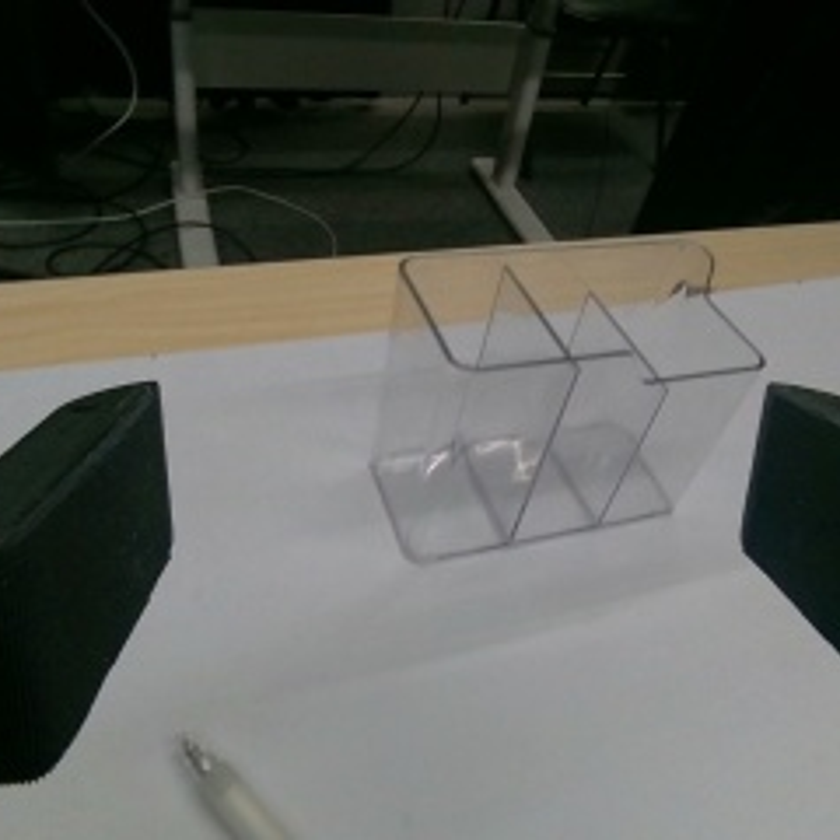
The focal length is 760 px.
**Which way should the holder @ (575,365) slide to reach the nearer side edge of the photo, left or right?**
right

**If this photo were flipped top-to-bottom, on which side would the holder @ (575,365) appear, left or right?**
right

